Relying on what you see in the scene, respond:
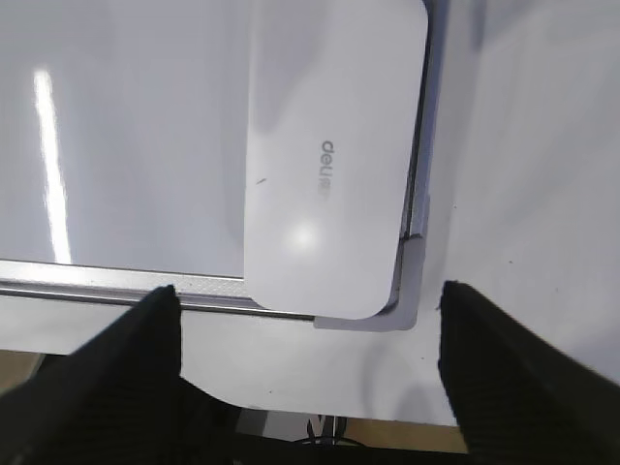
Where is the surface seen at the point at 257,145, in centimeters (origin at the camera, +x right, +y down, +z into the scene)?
(-2.1, -2.7, 18.3)

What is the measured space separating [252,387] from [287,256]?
10.9cm

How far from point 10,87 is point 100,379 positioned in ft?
0.646

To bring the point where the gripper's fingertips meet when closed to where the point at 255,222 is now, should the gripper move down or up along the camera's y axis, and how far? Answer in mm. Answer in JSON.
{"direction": "up", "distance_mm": 22}

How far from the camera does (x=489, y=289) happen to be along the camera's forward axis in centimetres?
23.7

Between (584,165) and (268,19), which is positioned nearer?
(268,19)

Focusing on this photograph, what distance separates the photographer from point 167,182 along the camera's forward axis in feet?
0.748

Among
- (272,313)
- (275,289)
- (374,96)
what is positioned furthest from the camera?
(272,313)

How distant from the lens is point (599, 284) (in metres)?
0.230

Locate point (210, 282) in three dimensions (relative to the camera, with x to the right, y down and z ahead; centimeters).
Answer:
(-5.0, 3.4, 23.6)

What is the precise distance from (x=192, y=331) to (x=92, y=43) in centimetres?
15.1

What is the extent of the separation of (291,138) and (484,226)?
10.8 cm

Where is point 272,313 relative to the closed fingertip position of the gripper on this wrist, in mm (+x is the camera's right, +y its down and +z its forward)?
(-18, 23, 111)

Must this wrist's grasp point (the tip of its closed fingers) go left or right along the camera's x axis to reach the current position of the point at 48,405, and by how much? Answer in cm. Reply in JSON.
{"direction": "left", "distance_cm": 3.8}

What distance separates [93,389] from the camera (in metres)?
0.076

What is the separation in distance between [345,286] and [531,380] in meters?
0.124

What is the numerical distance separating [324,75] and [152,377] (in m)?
0.118

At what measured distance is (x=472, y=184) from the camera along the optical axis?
0.729ft

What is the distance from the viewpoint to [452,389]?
11.1 cm

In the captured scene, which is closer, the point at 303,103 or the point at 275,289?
the point at 303,103

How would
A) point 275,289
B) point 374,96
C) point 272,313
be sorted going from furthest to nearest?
1. point 272,313
2. point 275,289
3. point 374,96

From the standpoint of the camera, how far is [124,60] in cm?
21.3

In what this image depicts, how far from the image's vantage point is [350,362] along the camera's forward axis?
10.11 inches

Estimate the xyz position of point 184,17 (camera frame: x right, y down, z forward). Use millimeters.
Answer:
(-55, -84, 205)

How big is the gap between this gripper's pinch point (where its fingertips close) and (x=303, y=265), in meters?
0.076

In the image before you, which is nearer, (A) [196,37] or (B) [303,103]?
(B) [303,103]

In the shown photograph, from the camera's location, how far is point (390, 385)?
0.259 m
